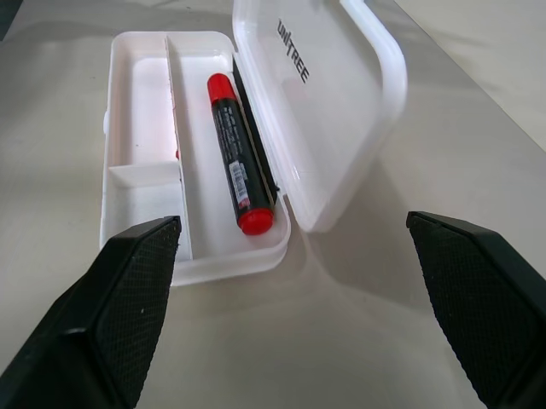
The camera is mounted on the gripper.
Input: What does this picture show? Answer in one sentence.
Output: An open white plastic case with compartments sits on a plain pale surface with a red-capped marker inside, and two dark gripper fingers are visible at the lower edges.
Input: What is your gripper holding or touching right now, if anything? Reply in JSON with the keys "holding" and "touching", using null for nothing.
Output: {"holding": null, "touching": null}
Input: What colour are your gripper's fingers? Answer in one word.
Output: Black
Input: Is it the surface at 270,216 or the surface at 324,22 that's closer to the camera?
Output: surface at 324,22
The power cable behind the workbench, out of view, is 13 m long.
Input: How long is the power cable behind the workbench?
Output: 13 m long
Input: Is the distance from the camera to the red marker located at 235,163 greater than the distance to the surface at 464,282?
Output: Yes
